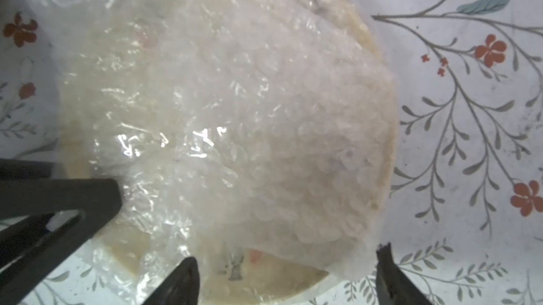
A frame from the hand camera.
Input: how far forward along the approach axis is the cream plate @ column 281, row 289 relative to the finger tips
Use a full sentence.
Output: Measured along the approach axis, the fingertips are short of the cream plate @ column 281, row 289 by 0.6 in.
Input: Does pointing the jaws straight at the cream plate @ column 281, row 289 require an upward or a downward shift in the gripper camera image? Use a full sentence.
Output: To aim directly at the cream plate @ column 281, row 289, the end effector must shift, in its own camera frame, down.
